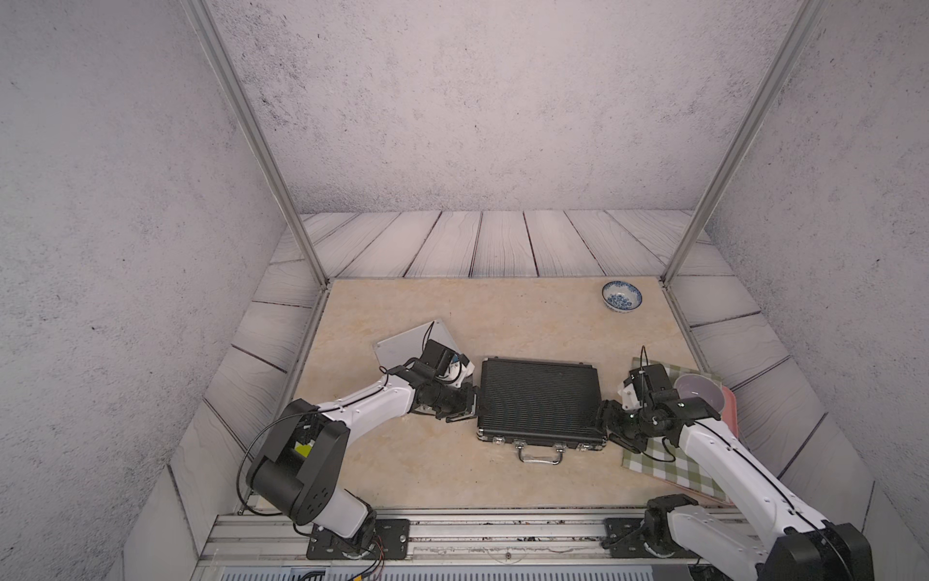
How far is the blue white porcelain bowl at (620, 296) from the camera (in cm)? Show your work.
True span ≈ 12.0 cm
Edge pixels: (603, 287), (638, 305)
Apparent span = √((638 − 603)² + (305 − 287)²) = 39 px
Focal length ≈ 370 px
Distance = focal length × true span / apparent span = 370 × 12.0 / 39 = 113.8 cm
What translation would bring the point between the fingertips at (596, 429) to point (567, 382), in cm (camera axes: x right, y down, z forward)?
-4.1, -8.7, 9.3
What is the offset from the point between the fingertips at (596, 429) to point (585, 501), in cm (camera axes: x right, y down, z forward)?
-3.5, 14.6, -3.4
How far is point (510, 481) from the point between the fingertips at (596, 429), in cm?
22.7
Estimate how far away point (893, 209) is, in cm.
58.8
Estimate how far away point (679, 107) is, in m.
0.86
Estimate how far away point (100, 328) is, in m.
0.53
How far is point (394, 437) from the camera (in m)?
0.89
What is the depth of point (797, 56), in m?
0.76
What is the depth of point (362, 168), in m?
0.97
